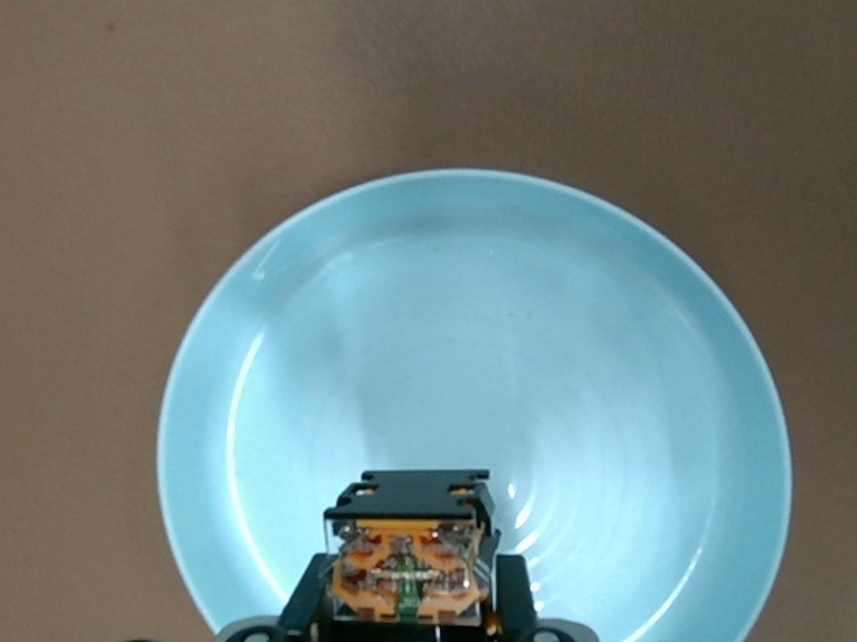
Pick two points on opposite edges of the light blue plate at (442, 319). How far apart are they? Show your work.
True span ≈ 17.9 cm
Opposite edges: (167, 385), (784, 433)
Span in pixels = sqrt((784 - 167)^2 + (433 - 385)^2) = 619 px
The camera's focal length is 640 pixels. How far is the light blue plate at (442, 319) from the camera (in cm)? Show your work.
Distance from the camera = focal length * true span / span in pixels = 640 * 17.9 / 619 = 18.5 cm
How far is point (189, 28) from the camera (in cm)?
19.0
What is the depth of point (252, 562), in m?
0.211
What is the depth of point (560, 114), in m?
0.184
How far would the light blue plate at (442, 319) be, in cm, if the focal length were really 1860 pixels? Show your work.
Distance from the camera = focal length * true span / span in pixels = 1860 * 17.9 / 619 = 53.8 cm
